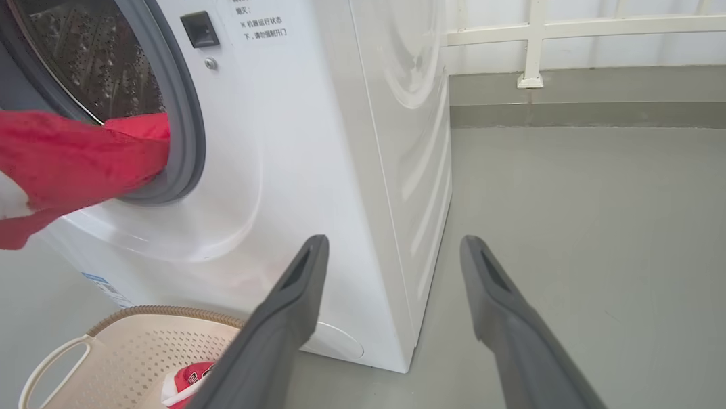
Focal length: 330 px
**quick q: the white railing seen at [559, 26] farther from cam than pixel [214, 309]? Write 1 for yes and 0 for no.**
1

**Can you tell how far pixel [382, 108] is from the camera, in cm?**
Pixel [382, 108] sits about 27.6 cm away.

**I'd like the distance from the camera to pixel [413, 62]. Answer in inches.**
Close to 13.8 in.

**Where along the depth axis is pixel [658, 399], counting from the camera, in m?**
The camera is 0.360 m from pixel [658, 399].

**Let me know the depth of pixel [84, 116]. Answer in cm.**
It's about 43.1 cm away.

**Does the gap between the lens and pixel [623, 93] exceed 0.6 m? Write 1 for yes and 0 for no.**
1

